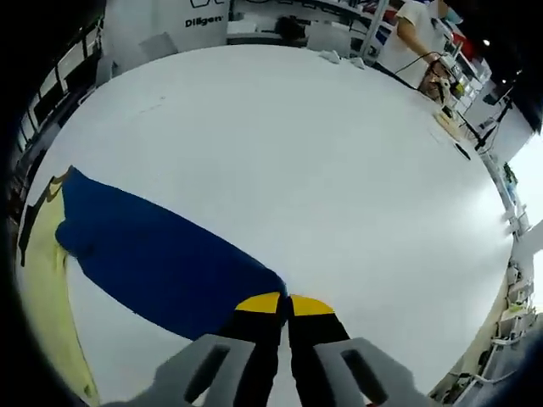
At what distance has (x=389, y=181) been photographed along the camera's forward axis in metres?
0.22

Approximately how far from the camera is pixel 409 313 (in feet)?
0.46

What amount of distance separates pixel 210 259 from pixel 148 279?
0.07 m

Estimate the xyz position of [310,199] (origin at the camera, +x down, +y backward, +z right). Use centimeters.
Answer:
(-1.3, -18.5, 3.0)

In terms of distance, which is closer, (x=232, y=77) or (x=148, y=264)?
(x=148, y=264)

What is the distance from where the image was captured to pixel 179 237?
0.460ft

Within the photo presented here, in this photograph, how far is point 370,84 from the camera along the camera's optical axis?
1.454 feet

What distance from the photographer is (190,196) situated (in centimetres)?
16.8

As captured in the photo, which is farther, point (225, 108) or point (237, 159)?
point (225, 108)

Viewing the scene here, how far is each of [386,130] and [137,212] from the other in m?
0.43

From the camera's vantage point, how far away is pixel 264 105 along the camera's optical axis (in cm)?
25.9

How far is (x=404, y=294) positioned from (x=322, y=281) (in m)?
0.10

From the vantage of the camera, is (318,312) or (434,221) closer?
(318,312)

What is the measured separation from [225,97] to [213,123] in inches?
3.46

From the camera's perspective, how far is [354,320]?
0.13 m

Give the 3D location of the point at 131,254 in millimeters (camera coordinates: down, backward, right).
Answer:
(41, -123, -143)

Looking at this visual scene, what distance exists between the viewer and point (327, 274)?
0.499 ft
